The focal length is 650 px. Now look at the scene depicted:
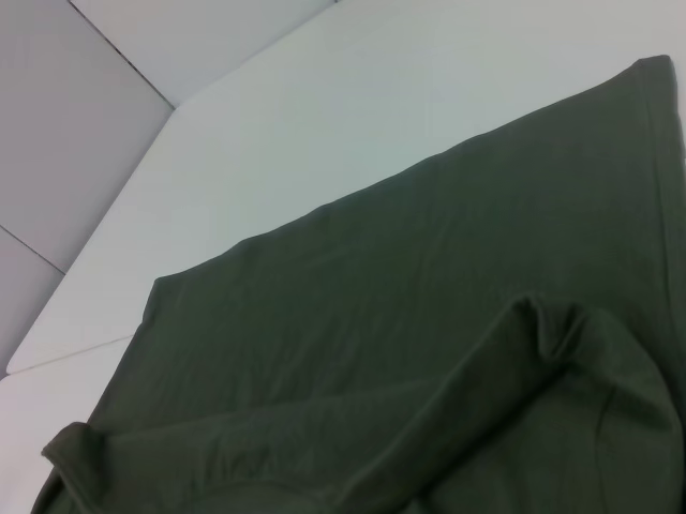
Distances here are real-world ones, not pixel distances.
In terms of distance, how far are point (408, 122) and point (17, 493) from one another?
50.6 centimetres

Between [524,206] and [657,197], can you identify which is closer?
[657,197]

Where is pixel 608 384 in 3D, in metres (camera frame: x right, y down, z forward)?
(0.111, 0.054, 0.281)

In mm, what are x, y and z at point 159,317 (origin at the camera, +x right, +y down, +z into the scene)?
(-192, 60, 657)

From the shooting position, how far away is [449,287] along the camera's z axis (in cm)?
40.3

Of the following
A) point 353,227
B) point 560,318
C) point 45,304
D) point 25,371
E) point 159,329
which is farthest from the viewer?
point 45,304

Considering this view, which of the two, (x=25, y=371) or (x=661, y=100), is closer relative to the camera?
(x=661, y=100)

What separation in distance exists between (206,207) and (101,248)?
26.3 centimetres

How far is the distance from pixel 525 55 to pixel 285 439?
1.188ft

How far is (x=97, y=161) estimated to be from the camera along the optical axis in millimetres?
1112

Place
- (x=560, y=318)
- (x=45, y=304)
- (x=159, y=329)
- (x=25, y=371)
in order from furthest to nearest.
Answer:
(x=45, y=304) > (x=25, y=371) > (x=159, y=329) > (x=560, y=318)

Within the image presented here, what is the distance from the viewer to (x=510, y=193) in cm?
42.6

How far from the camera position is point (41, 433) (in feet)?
2.21

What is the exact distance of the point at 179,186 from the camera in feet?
3.04

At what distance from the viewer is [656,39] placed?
0.44 meters

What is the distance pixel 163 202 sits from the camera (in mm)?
925

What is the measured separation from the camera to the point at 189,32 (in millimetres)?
1131

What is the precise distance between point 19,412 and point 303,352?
46.4cm

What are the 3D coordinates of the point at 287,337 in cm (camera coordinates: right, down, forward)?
(-4.6, 5.9, 48.4)

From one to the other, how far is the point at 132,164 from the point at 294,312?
30.58 inches

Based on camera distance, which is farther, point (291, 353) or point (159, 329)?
point (159, 329)

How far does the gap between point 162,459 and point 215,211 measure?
35.4cm

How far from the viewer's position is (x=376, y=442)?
35.5 centimetres
